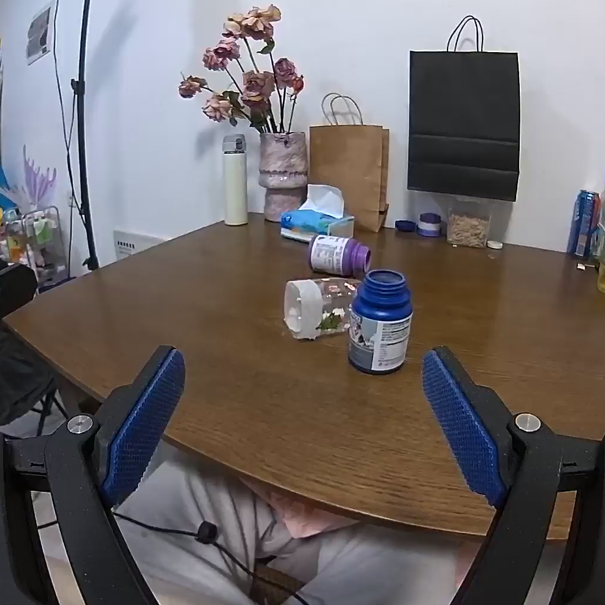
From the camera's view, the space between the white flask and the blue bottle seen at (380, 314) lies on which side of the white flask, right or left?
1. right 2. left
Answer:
1
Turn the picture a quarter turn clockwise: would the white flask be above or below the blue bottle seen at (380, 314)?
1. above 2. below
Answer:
1
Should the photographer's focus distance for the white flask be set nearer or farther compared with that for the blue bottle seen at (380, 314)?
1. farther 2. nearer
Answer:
1
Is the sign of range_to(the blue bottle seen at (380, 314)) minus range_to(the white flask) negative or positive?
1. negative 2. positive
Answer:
1
